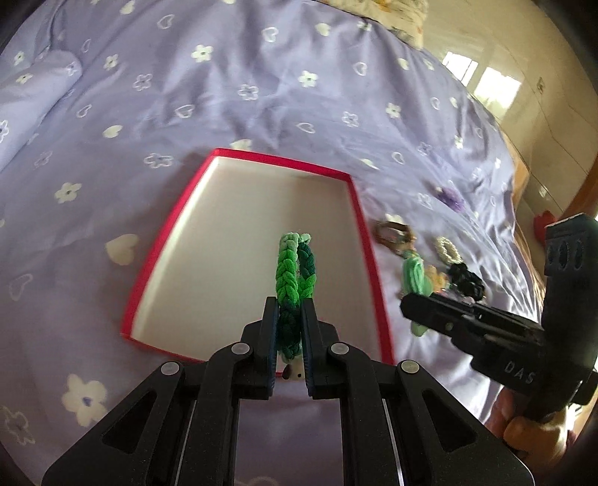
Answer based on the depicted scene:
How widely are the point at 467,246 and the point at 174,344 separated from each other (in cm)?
50.2

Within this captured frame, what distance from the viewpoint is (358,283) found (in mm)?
235

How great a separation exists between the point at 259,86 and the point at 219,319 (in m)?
0.457

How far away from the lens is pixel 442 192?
1.541 feet

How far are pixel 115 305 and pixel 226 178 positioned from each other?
8.69 inches

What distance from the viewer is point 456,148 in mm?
517

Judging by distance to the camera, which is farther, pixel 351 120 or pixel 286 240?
pixel 351 120

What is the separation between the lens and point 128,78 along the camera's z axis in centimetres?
30.4

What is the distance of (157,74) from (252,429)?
57.2 cm

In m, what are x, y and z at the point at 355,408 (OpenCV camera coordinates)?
(0.019, 0.046, 0.051)

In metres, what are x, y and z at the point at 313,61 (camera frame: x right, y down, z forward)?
(0.057, -0.418, 0.398)

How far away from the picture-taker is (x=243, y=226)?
0.846ft

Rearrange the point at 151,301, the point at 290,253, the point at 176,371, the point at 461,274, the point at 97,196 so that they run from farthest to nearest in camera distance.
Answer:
the point at 461,274, the point at 97,196, the point at 151,301, the point at 290,253, the point at 176,371

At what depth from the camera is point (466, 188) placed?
571 millimetres

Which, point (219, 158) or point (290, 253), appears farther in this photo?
point (219, 158)

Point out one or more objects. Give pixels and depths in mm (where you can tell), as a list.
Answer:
- purple bedsheet (224,94): 379 mm
- red-rimmed box (368,258): 237 mm
- braided green bracelet (295,277)
- light green hair tie (413,277)
- small white charm (293,371): 108 mm

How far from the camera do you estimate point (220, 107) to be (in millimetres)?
374

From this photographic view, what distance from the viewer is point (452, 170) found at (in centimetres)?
55.7
